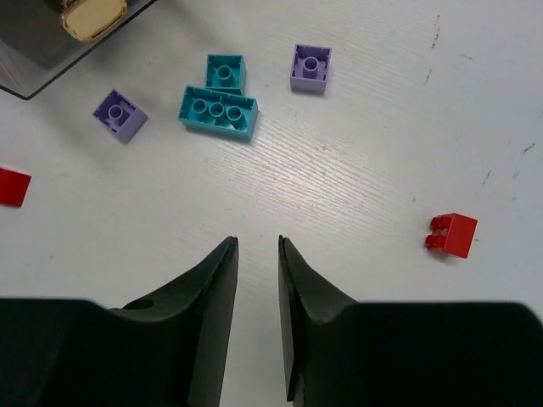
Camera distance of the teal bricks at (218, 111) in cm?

29.8cm

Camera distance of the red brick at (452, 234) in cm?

25.5cm

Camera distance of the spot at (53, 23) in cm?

19.9cm

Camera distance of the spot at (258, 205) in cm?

29.9cm

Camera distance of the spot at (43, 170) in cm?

31.8cm

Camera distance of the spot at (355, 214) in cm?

29.3cm

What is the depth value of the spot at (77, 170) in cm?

31.6cm

